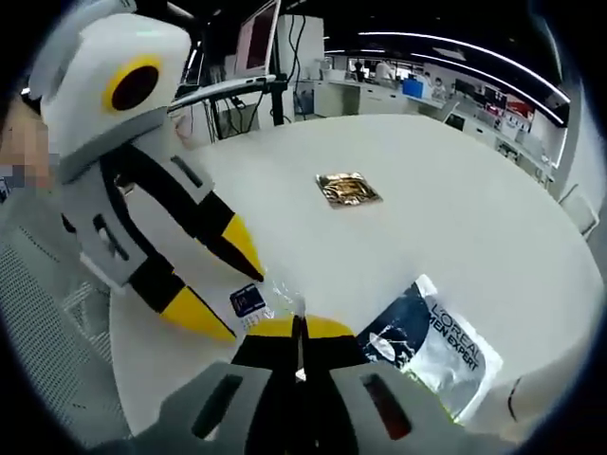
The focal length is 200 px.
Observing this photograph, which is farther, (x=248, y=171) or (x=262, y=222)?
(x=248, y=171)

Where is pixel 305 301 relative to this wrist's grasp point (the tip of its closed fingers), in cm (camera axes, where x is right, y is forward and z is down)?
(-0.8, 0.6, -0.3)

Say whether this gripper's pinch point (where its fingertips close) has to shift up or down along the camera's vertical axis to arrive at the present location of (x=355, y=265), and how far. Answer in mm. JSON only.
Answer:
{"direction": "up", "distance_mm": 24}

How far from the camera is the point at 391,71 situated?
2958 mm

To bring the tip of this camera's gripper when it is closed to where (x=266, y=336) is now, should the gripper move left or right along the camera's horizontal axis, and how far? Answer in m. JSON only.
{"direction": "left", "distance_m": 0.027}

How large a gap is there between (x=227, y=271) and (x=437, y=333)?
17.0 cm

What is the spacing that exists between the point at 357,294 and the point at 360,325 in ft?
0.08

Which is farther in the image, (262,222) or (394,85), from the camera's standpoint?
(394,85)

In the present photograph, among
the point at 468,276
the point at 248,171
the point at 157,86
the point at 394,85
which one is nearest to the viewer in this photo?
the point at 157,86

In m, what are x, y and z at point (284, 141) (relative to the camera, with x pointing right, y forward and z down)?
(-0.033, 0.367, -0.169)

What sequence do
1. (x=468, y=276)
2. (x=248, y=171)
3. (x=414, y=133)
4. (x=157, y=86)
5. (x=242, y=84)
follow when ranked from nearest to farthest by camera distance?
(x=157, y=86)
(x=468, y=276)
(x=248, y=171)
(x=242, y=84)
(x=414, y=133)

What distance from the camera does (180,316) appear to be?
0.259ft

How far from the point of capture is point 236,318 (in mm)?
125

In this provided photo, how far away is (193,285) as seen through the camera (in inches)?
5.63

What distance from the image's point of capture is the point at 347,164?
0.29 m

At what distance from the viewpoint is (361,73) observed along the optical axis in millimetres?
3307

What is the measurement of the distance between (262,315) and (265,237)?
0.07 meters

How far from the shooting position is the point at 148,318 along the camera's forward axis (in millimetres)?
117

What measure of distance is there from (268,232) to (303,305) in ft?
0.26

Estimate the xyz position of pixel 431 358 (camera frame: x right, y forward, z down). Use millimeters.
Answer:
(86, 89, 87)

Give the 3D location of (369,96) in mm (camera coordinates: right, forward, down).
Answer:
(961, 2241, -1840)

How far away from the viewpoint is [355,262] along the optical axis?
0.16 meters

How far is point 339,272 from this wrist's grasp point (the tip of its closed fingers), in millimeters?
36

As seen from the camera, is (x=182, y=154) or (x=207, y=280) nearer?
(x=182, y=154)

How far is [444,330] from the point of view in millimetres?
102

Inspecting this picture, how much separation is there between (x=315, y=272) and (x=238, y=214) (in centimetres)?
10.8

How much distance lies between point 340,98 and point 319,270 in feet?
12.51
